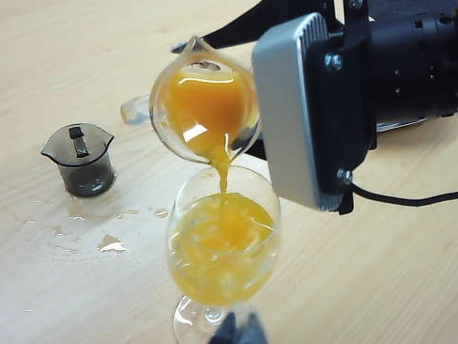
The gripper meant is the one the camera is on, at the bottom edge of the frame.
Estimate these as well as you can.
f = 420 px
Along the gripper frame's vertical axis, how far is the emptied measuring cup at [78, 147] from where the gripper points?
135 mm down

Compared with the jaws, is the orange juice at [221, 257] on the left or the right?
Left

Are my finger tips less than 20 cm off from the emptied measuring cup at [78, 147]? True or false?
False

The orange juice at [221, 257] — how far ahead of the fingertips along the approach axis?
138 mm

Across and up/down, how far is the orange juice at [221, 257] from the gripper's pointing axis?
29 mm left; 102 mm down

